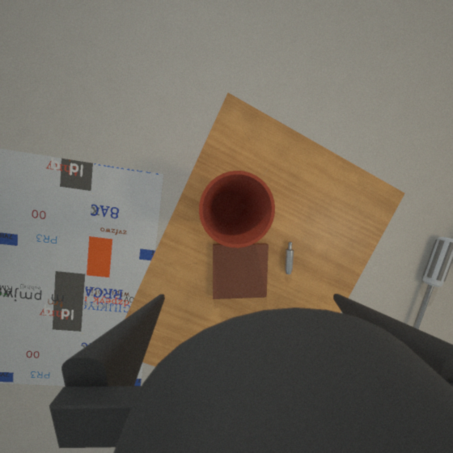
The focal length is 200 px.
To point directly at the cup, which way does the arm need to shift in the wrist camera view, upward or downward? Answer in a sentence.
As shown by the wrist cam, the gripper reaches the cup in aim by moving up.
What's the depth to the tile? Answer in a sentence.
From where the picture was taken, the tile is about 27 centimetres away.
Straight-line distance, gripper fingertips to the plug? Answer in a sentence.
Measured at the fingertips, my distance to the plug is 17 centimetres.
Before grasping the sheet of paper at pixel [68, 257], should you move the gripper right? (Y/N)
N
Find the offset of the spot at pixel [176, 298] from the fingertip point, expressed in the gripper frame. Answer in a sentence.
From the current fingertip position, the spot at pixel [176, 298] is reached by moving 8 centimetres to the left, 9 centimetres down and 14 centimetres forward.
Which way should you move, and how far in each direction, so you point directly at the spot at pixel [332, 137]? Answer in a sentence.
The lateral and vertical move bringing the gripper in line with the spot at pixel [332, 137] is 13 centimetres to the right and 12 centimetres up.
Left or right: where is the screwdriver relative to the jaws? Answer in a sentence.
With the gripper as reference, the screwdriver sits to the right.
